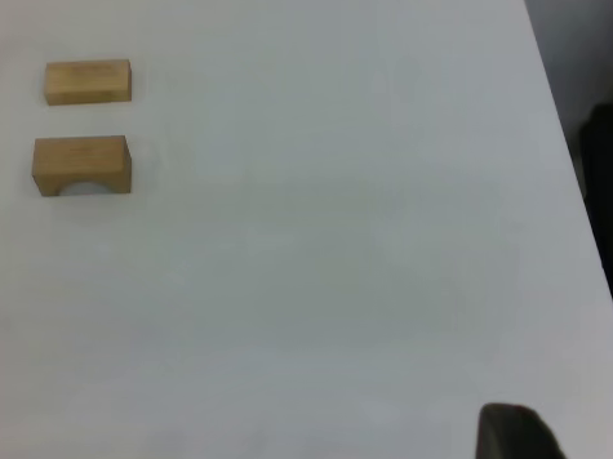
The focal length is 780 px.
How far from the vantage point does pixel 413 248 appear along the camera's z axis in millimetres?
541

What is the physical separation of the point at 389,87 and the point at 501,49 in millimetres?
100

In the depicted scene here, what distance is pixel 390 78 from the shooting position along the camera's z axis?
0.618 meters

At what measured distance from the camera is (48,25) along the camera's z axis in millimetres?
628

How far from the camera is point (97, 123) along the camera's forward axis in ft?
1.907

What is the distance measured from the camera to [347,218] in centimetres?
55.0

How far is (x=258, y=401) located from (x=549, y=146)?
0.949ft

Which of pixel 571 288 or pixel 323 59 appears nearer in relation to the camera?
pixel 571 288

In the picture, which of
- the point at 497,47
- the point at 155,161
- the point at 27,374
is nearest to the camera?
the point at 27,374

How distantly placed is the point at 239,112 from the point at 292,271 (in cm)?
14.1

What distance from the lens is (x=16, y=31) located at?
0.622 meters

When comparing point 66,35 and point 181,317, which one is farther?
point 66,35

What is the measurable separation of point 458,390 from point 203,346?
16.2 centimetres

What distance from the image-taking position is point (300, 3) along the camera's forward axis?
2.146 feet

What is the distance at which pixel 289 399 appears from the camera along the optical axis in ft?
1.577

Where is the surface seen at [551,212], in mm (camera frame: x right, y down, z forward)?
(171, -12, 562)

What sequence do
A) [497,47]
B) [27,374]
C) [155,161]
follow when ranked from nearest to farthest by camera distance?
[27,374], [155,161], [497,47]

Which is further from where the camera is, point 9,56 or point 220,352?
point 9,56

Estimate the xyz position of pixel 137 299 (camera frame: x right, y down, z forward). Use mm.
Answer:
(-111, 46, 509)

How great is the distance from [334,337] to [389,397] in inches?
2.01

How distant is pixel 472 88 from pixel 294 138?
14.7 cm

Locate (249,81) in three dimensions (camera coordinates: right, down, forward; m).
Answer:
(-0.044, -0.114, 0.609)

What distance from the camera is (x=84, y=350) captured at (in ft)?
1.606
